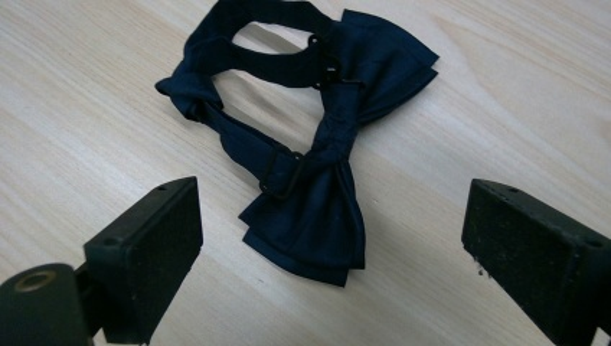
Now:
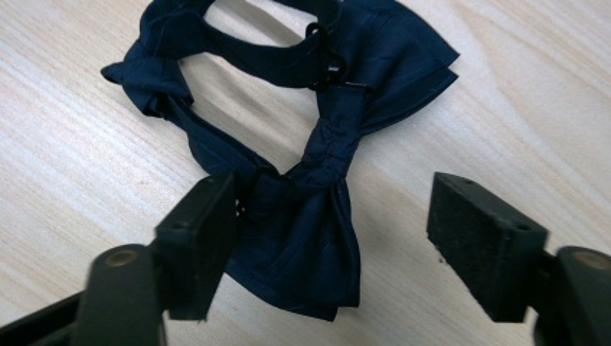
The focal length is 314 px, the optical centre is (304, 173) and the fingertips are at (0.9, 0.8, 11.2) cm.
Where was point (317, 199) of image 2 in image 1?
[325, 175]
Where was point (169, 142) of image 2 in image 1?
[204, 141]
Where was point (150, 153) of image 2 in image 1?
[189, 151]
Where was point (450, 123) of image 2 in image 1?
[437, 113]
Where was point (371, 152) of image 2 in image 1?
[370, 141]
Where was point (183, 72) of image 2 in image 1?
[215, 85]
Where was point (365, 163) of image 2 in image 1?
[365, 150]
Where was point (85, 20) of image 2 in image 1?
[142, 53]
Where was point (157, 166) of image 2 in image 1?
[195, 161]
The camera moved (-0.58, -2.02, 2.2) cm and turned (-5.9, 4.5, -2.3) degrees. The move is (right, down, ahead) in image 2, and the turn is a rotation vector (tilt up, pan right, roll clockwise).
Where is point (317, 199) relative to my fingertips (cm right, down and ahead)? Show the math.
Match in image 1: (325, 175)
Lens distortion: small
With the camera's turn undone = (325, 175) rotated by (5.9, -4.5, 2.3) degrees = (301, 143)
Shift in y = 143 − 199 = -56 px
Pixels from centre = 143 − 173 = -30 px
Depth = (focal length × move down − pixels from centre × move ahead) / shift = (314 × (-2.02) − (-30) × 2.2) / (-56) = (-634.28 − (-66)) / (-56) = -568.28 / (-56) = 10.1 cm
Right of the camera = (x − centre x) × depth / focal length = (317 − 304) × 10.1 / 314 = 0.4 cm
Down from the camera = (y − centre y) × depth / focal length = (199 − 173) × 10.1 / 314 = 0.8 cm
From the fingertips = (right, down, depth) − fingertips = (0.4, 0.8, 10.1) − (0.9, 0.8, 11.2) = (-0.5, 0.0, -1.1) cm
If I closed now, would that point be between the fingertips? yes
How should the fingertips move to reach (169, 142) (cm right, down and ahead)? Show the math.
Match in image 1: (204, 141)
Lens distortion: small
With the camera's turn undone = (204, 141) rotated by (5.9, -4.5, 2.3) degrees = (176, 102)
Shift in y = 102 − 142 = -40 px
Pixels from centre = 102 − 173 = -71 px
Depth = (focal length × move down − pixels from centre × move ahead) / shift = (314 × (-2.02) − (-71) × 2.2) / (-40) = (-634.28 − (-156.2)) / (-40) = -478.08 / (-40) = 12.0 cm
Right of the camera = (x − centre x) × depth / focal length = (169 − 304) × 12.0 / 314 = -5.2 cm
Down from the camera = (y − centre y) × depth / focal length = (142 − 173) × 12.0 / 314 = -1.2 cm
From the fingertips = (right, down, depth) − fingertips = (-5.2, -1.2, 12.0) − (0.9, 0.8, 11.2) = (-6.1, -2.0, 0.8) cm
If I closed now, would that point be between the fingertips? no
